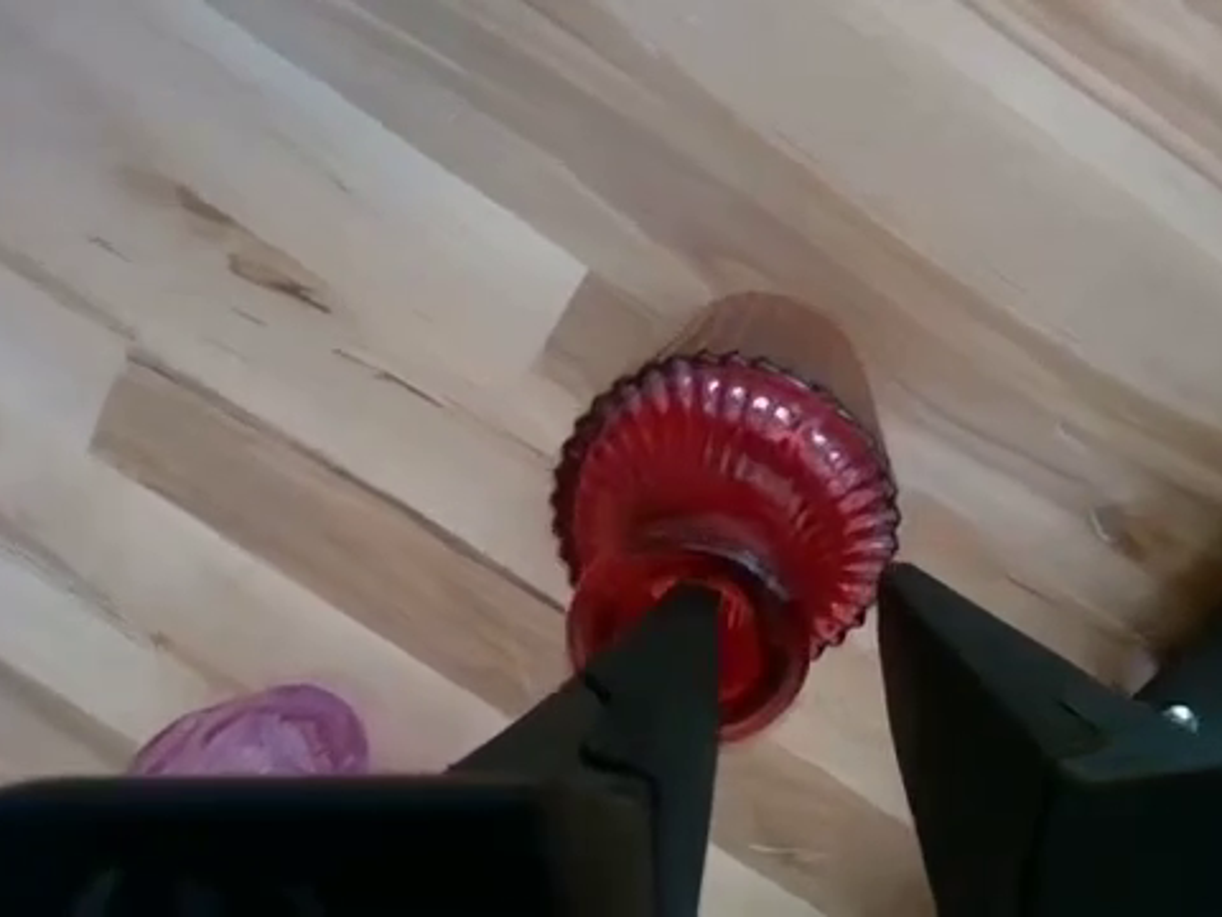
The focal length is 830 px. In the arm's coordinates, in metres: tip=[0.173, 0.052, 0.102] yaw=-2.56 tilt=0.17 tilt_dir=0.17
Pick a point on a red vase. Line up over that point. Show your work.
Red vase: at (721, 475)
Going straight down, the gripper lands at: (805, 601)
Gap right in the image ≈ -0.014 m
Gap up in the image ≈ 0.014 m
Image right, in the arm's axes = (cos(yaw), sin(yaw)) = (cos(-2.56), sin(-2.56)) = (-0.836, -0.549)
Image up, in the arm's axes = (-sin(yaw), cos(yaw)) = (0.549, -0.836)
Move = gap right × image right + gap up × image up = -0.014 × (-0.836, -0.549) + 0.014 × (0.549, -0.836) = (0.019, -0.004) m
Goal = tip + move = (0.173, 0.052) + (0.019, -0.004) = (0.192, 0.048) m
Distance to move = √(0.019² + (-0.004)²) = 0.019 m
Lined up before the move (within 0.02 m)? 0.019 < 0.02, so yes
